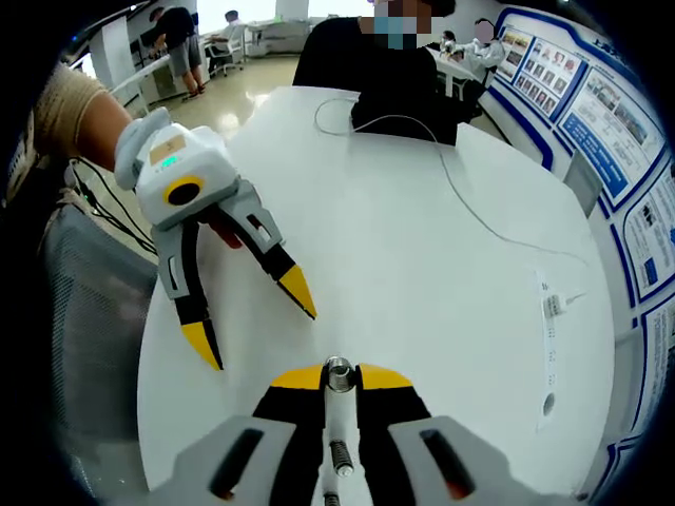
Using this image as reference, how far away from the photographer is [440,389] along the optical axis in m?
0.195

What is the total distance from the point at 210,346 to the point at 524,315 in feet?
1.285

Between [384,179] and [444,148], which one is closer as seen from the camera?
[384,179]

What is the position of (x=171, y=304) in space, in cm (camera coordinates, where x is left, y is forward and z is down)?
(19.6, 19.8, 5.1)

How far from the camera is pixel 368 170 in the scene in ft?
1.041

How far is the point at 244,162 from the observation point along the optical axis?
0.299 metres

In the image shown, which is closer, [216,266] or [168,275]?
[168,275]

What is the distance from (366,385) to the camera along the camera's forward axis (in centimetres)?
8.1

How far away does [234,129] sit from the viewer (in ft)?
5.016

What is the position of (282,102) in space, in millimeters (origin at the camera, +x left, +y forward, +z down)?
(135, 399, -355)

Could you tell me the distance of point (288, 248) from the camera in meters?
0.246

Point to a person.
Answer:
(390,63)

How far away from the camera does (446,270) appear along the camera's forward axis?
10.20 inches

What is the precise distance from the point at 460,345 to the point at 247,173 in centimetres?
36.5

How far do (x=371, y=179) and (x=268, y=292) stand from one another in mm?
212

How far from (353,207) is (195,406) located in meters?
0.304

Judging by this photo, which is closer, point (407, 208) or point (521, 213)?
point (407, 208)

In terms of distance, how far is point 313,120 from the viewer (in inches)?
14.50
